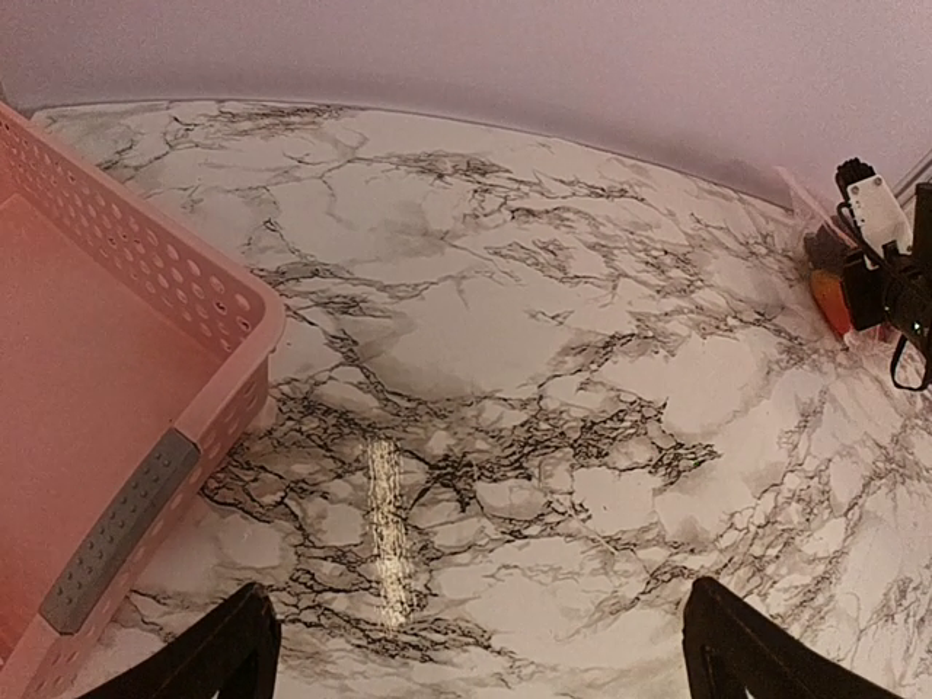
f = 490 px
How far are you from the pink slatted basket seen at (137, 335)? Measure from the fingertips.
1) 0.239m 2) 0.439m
1)
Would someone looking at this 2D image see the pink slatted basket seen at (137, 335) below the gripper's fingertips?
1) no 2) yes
1)
